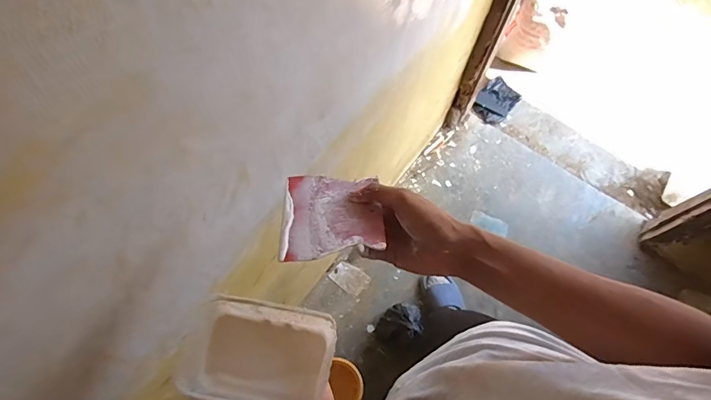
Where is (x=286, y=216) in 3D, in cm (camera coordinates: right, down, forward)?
(-7.2, 1.8, 46.3)

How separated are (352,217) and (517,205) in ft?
4.416

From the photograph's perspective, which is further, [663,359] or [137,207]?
[137,207]

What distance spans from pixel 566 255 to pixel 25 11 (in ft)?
5.572

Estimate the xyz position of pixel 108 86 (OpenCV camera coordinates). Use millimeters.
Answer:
(-184, -83, 325)

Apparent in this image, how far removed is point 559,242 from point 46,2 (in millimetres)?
1671

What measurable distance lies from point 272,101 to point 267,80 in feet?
0.112

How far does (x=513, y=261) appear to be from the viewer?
1.417 feet

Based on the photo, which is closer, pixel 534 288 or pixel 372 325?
pixel 534 288

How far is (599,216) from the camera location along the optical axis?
162.6 cm

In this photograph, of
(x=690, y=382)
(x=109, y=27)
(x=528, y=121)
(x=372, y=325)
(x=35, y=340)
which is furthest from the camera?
(x=528, y=121)

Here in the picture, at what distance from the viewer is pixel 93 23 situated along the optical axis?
0.290 m

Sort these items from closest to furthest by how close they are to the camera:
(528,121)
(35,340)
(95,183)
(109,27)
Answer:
(109,27)
(95,183)
(35,340)
(528,121)

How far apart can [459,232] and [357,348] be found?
43.78 inches

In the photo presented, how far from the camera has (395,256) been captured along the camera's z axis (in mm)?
470

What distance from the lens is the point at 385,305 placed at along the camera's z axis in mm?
1484

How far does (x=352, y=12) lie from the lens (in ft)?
1.979

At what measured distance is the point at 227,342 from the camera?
26.93 inches

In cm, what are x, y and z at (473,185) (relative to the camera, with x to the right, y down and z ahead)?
(43.0, -5.2, 166.7)

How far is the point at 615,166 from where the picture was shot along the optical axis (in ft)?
5.730

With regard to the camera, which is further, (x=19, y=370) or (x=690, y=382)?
(x=19, y=370)

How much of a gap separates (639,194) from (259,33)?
1.709 meters

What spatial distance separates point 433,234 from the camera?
1.435ft
